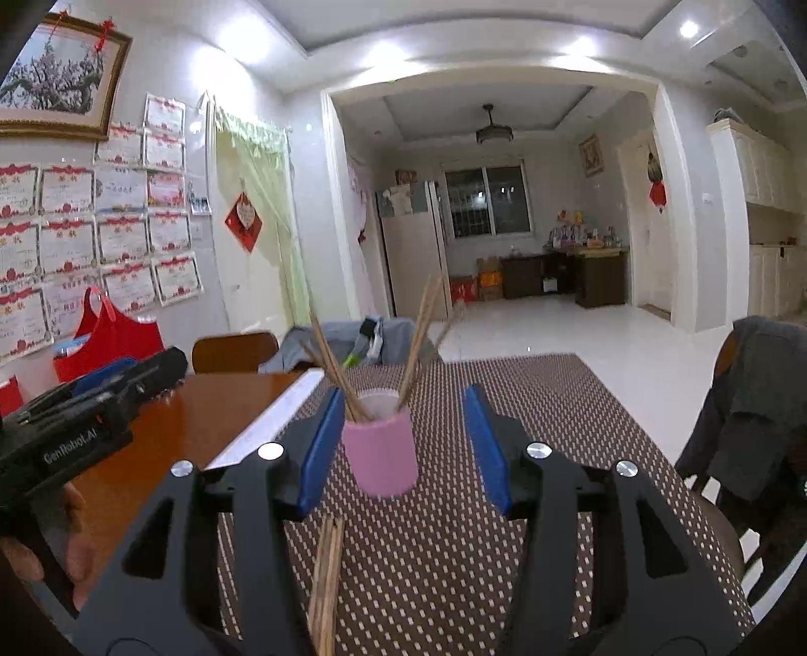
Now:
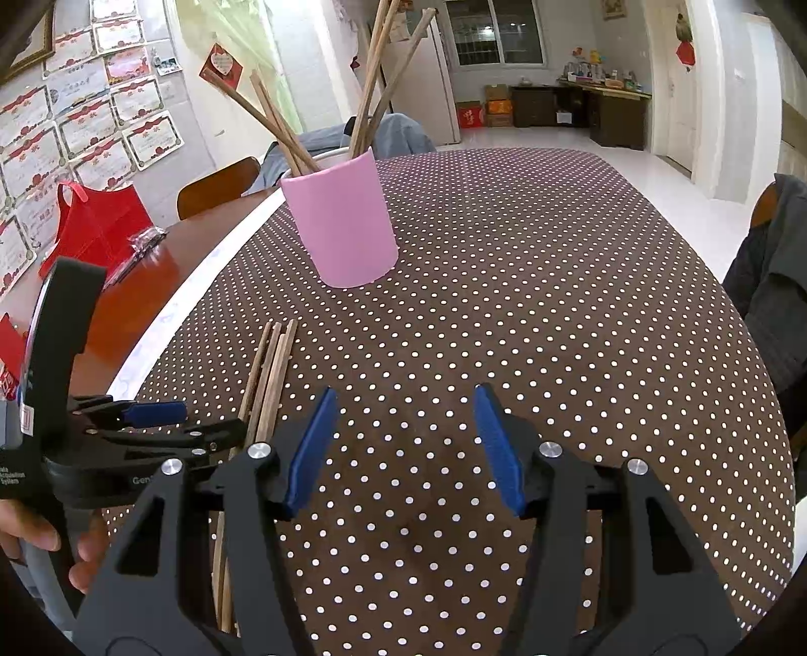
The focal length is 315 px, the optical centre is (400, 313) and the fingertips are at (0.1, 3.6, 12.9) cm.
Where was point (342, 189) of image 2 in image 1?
[387, 437]
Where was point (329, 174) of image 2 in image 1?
[378, 429]
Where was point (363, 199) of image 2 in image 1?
[400, 444]
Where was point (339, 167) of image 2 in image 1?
[385, 424]
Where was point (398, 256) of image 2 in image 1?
[418, 473]
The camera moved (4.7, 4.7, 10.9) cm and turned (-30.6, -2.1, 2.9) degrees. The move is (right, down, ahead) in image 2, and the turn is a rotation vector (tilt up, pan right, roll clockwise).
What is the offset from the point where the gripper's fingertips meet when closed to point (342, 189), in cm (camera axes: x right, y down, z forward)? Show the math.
Same point in image 1: (387, 437)
Lens distortion: too large to triangulate
Depth ~ 22.5 cm
Right of the camera ~ -4.5 cm
Down from the camera ~ -9.5 cm
Offset = (right, down, depth) - fingertips = (-4.5, -9.5, 22.5) - (0.1, 3.6, 12.9) = (-4.6, -13.1, 9.6) cm
Between the fingers? no
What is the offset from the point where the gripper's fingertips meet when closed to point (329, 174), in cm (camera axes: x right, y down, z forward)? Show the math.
Same point in image 1: (378, 429)
Lens distortion: too large to triangulate
Depth ~ 21.3 cm
Right of the camera ~ -5.3 cm
Down from the camera ~ -10.3 cm
Offset = (right, down, depth) - fingertips = (-5.3, -10.3, 21.3) - (0.1, 3.6, 12.9) = (-5.4, -13.9, 8.4) cm
Between the fingers? no
